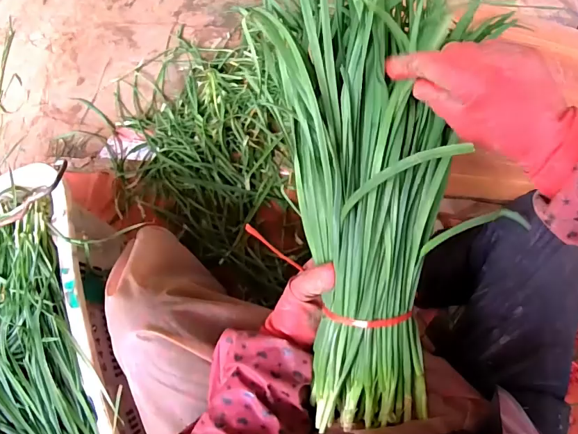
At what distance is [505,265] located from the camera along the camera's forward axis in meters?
0.468

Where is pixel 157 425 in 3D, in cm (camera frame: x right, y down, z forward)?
(-15.2, 21.4, 40.3)

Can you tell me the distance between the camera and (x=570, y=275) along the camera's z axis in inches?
16.20

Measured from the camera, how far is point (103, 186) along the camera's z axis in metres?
0.910

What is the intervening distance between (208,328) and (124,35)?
90.5 cm

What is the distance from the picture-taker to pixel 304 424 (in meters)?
0.399

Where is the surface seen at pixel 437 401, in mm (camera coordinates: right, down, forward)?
(150, 198, 404)

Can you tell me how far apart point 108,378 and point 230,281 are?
0.353m

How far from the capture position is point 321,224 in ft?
1.190

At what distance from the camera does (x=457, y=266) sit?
23.27 inches

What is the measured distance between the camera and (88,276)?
60.0cm

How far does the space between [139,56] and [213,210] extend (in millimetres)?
482

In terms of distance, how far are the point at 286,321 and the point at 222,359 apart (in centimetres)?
7.7

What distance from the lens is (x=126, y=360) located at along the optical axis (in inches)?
15.96

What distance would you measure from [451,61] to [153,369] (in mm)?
382

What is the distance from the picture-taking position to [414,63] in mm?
279

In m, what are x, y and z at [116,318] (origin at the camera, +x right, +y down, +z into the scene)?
(-0.186, 0.101, 0.414)
